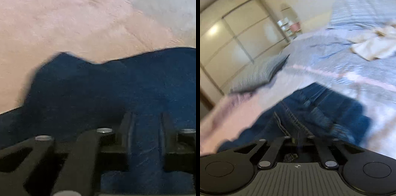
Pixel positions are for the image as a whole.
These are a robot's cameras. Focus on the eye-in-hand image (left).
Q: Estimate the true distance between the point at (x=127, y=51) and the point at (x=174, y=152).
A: 19.8 cm
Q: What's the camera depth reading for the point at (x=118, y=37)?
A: 30.2 cm
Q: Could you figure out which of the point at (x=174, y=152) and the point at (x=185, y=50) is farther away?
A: The point at (x=185, y=50)
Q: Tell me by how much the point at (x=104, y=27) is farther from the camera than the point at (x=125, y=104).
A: 12.8 cm
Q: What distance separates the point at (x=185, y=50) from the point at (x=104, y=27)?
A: 11.8 cm
